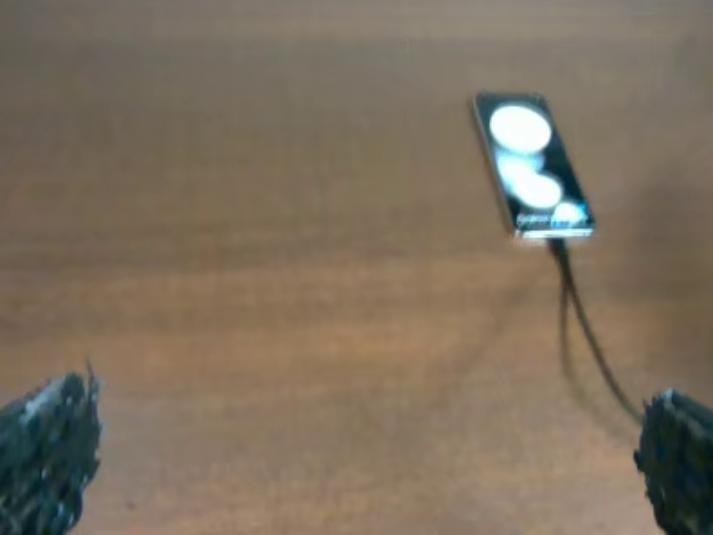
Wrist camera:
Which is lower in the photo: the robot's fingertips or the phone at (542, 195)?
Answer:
In the photo, the robot's fingertips appear lower than the phone at (542, 195).
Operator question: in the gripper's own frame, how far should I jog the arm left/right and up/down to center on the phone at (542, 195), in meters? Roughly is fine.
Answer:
The gripper should go 0.13 meters right and 0.13 meters down.
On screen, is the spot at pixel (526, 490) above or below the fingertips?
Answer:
The spot at pixel (526, 490) appears below the fingertips in the photo.
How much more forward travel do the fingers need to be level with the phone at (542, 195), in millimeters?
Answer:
365 millimeters or so.
